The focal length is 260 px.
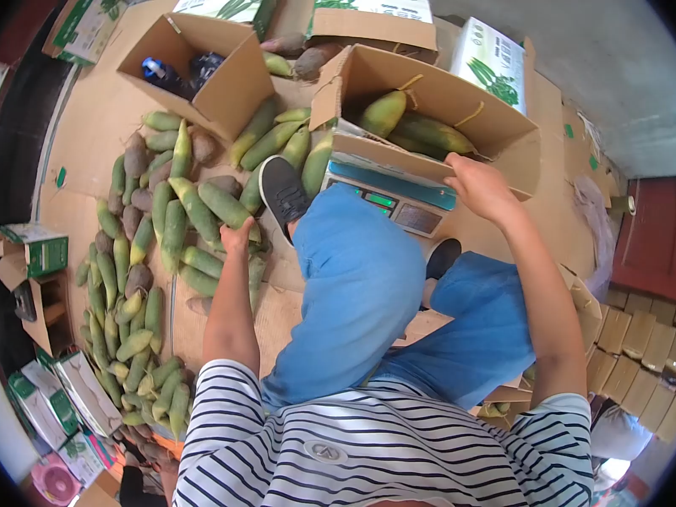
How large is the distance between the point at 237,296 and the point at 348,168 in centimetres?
36.8

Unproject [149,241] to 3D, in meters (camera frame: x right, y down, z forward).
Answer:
(-0.568, -0.034, 0.635)

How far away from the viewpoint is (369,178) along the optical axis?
0.588 m

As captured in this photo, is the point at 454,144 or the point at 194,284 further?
the point at 194,284

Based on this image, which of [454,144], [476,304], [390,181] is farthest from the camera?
[390,181]

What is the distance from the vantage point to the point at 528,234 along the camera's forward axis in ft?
0.840

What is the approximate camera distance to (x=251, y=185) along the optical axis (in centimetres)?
60.6

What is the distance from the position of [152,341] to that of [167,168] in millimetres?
549

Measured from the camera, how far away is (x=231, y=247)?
497mm

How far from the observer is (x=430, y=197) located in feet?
1.952

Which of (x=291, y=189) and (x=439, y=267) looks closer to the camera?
(x=291, y=189)

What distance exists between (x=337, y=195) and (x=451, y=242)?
0.427 m

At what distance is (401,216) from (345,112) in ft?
1.011

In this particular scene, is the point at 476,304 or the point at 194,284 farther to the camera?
the point at 194,284

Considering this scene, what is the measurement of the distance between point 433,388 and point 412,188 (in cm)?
43.7

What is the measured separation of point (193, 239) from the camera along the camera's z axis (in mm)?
660

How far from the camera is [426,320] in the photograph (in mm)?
747

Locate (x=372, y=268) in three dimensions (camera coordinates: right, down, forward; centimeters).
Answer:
(3.1, 1.3, 23.0)

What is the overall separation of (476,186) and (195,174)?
0.715 metres

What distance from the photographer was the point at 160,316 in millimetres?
675

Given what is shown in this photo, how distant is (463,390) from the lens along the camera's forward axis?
35.7cm

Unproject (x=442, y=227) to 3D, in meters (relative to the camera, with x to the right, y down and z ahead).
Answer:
(0.296, -0.072, 0.697)

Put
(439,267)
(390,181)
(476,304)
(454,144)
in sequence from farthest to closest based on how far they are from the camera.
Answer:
(439,267)
(390,181)
(454,144)
(476,304)
